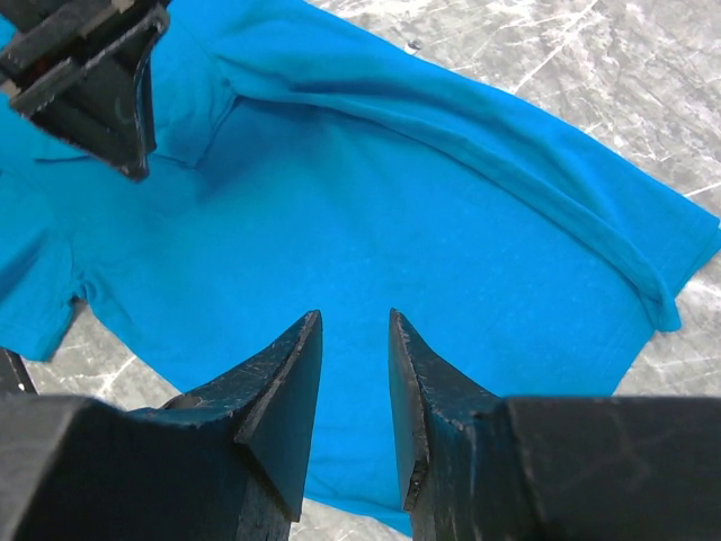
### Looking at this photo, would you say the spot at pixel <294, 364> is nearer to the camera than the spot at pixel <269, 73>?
yes

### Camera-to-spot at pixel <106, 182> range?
about 0.380 metres

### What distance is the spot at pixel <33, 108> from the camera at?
about 0.242 metres

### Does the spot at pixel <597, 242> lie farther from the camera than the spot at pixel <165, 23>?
yes

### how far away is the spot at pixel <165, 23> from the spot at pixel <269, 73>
about 0.140 metres

